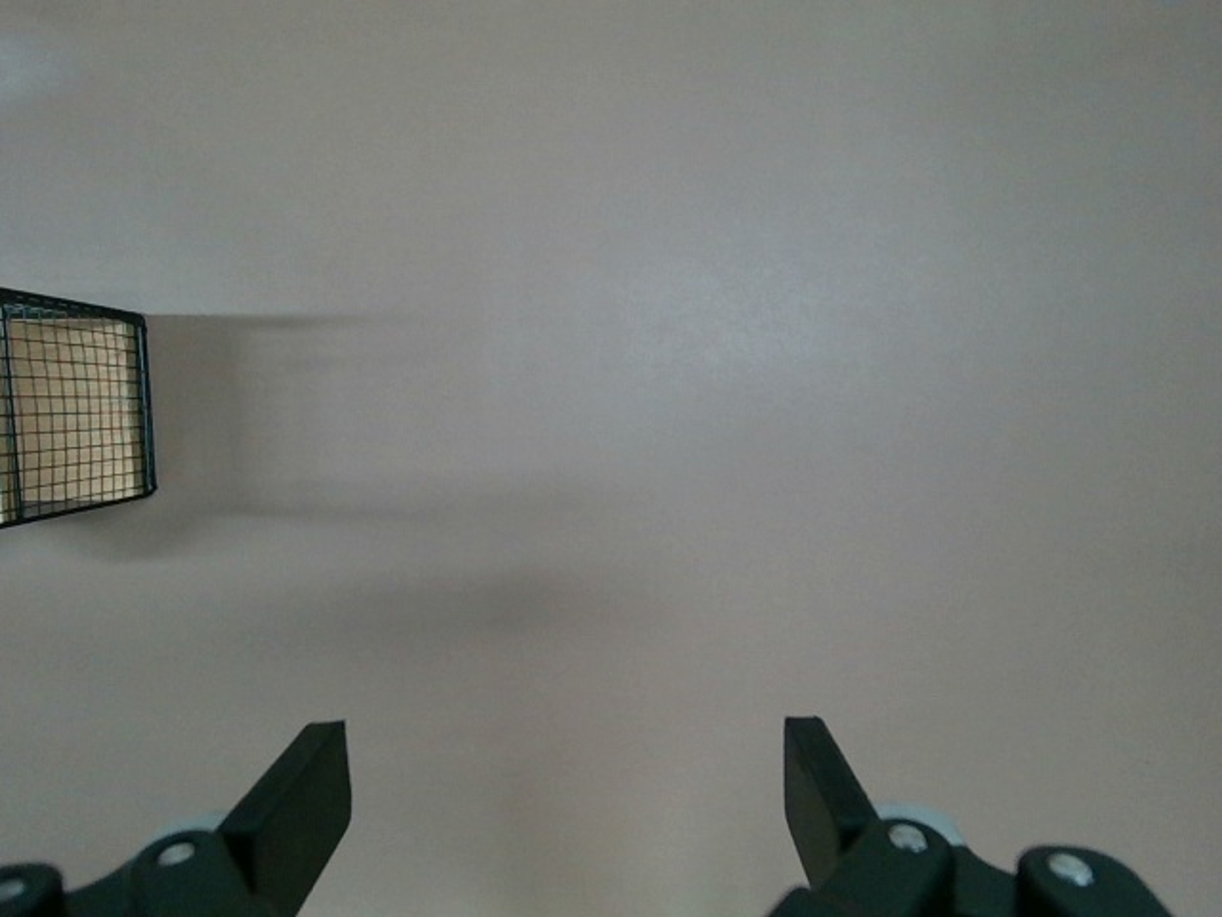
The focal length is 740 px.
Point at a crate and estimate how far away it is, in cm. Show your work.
Location: (73, 358)
Edge pixels: (78, 302), (78, 511)
Span in the image = 511 - 302 = 209 px
True span ≈ 15.8 cm
Distance = focal length * true span / span in the image = 740 * 15.8 / 209 = 55.9 cm
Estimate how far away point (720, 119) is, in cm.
60.9
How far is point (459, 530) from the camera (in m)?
0.646
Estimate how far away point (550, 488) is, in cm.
64.1
